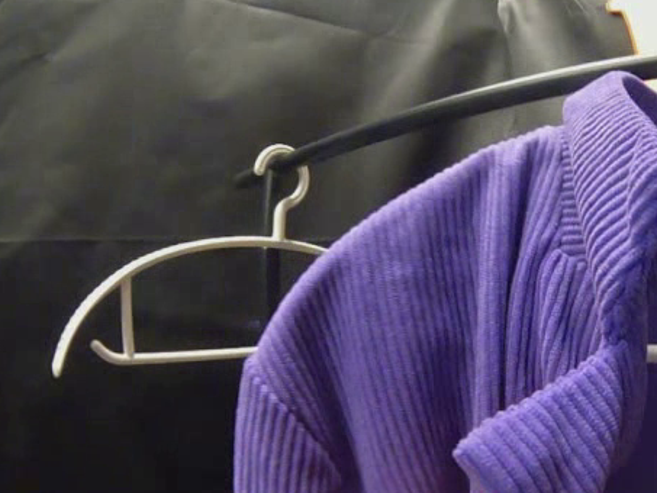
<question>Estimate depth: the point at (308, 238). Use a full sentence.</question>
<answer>The scene depth at the point at (308, 238) is 0.599m.</answer>
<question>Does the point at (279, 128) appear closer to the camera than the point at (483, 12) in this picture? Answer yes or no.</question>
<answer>Yes</answer>
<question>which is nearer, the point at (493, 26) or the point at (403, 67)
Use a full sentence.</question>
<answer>Between the point at (493, 26) and the point at (403, 67), the one more in the foreground is the point at (403, 67).</answer>
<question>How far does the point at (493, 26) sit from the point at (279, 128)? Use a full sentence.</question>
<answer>The point at (493, 26) lies at a distance from the point at (279, 128) of about 0.611m.</answer>
